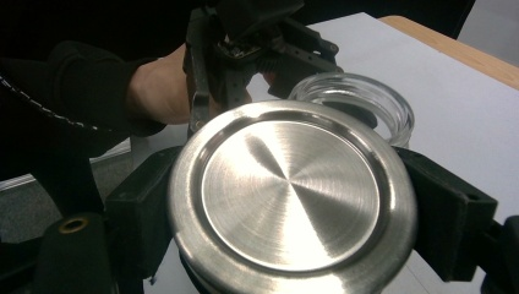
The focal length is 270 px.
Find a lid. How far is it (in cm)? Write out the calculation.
Position in the image: (293, 205)
Endpoints: (169, 196), (413, 196)
Size in pixels = 413 − 169 = 244 px
Real size ≈ 6.5 cm
Depth = focal length × real size / size in pixels = 270 × 6.5 / 244 = 7.2 cm
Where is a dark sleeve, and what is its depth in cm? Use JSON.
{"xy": [78, 82], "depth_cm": 23.4}
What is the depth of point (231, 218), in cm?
6.9
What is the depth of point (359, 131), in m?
0.082
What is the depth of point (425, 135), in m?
0.314
